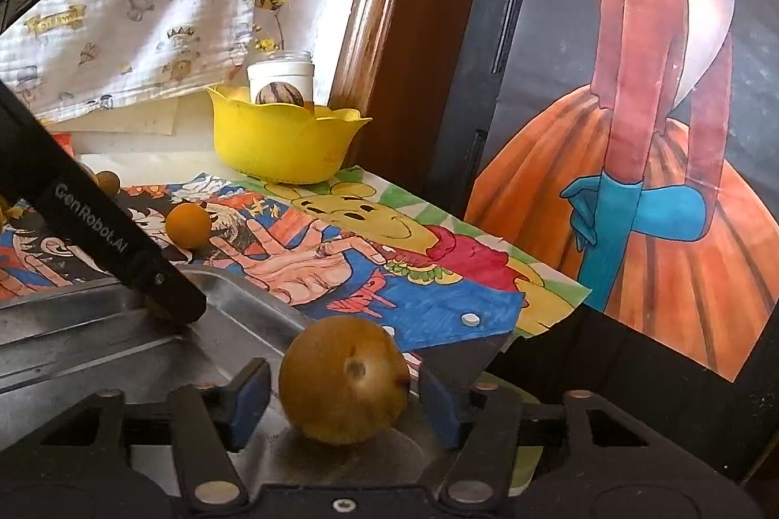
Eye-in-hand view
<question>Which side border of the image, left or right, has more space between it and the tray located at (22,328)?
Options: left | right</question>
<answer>right</answer>
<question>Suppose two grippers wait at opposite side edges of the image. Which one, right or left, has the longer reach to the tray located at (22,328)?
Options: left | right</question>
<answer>right</answer>
